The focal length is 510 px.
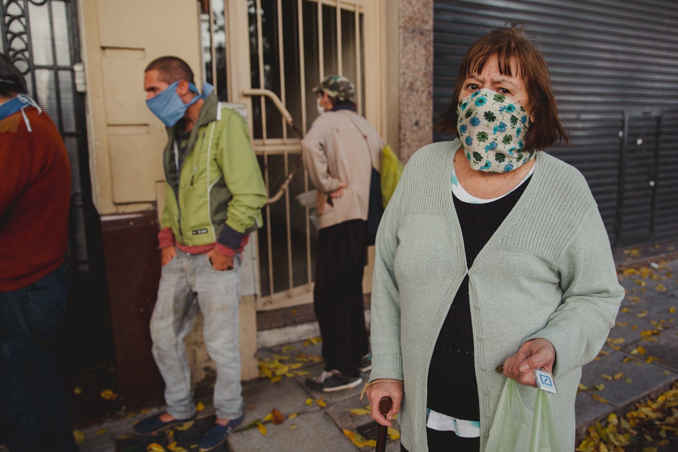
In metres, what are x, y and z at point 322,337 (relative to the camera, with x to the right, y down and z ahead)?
(-0.12, 0.82, 3.74)

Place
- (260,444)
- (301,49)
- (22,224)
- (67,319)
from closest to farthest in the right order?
(22,224)
(260,444)
(67,319)
(301,49)

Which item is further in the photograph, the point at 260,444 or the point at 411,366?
the point at 260,444

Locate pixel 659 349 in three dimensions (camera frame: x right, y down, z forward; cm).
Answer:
(280, 108, 444)

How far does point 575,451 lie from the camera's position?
307cm

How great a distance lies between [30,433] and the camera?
101 inches

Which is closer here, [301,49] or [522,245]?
[522,245]

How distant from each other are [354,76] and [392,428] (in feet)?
10.4

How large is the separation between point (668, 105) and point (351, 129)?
21.7 feet

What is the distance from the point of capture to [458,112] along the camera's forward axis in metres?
1.69

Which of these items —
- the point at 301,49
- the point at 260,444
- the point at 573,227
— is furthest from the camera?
the point at 301,49

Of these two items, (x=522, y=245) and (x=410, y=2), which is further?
(x=410, y=2)

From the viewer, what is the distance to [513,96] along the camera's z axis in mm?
1584

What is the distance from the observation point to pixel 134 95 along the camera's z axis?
324 cm

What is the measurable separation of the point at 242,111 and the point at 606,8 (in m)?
5.79

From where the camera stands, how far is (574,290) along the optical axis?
1.49 metres

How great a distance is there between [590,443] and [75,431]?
322 centimetres

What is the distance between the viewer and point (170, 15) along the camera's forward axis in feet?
10.8

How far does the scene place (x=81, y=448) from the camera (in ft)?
9.97

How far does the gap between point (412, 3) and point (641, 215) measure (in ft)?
17.2

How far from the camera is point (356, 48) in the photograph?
4727 mm

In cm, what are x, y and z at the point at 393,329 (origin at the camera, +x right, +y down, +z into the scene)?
(19, 36, 176)

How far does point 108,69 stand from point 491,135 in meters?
2.58
